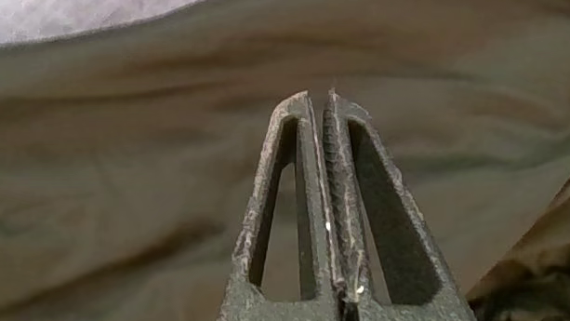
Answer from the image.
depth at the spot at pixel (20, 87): 26.7 cm
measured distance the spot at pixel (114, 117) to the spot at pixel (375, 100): 11.7 cm
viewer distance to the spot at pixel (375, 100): 25.0 cm
